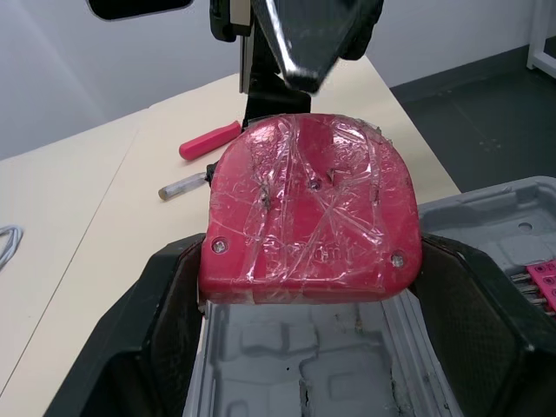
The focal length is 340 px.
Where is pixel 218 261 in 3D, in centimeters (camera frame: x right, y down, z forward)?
(-1.6, 1.3, 8.6)

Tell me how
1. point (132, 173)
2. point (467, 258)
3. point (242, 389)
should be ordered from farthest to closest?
point (132, 173) → point (242, 389) → point (467, 258)

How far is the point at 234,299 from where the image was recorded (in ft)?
0.282

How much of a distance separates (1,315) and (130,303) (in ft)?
1.324

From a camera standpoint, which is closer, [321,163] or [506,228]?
[321,163]

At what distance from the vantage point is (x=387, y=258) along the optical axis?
0.083 m

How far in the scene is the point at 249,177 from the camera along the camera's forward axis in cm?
9.5

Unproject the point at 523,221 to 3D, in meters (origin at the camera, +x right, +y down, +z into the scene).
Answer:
(0.153, 0.007, 0.215)

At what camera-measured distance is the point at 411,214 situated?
0.088m

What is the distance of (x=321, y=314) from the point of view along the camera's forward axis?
0.217m

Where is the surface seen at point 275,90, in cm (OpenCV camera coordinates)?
(-0.2, -5.1, 14.6)

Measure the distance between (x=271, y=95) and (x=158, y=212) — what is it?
279 millimetres

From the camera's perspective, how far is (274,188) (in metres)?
0.093

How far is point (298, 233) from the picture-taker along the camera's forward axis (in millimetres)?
87

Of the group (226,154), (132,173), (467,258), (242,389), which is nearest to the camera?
(467,258)

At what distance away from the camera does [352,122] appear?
0.325 ft

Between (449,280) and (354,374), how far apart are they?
0.129 meters

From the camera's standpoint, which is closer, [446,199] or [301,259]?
[301,259]

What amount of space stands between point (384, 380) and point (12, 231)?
0.529m

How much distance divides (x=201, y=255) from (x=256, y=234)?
0.051 feet

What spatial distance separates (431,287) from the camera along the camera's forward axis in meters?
0.088

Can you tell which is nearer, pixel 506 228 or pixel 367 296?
pixel 367 296

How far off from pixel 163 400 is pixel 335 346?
0.501ft
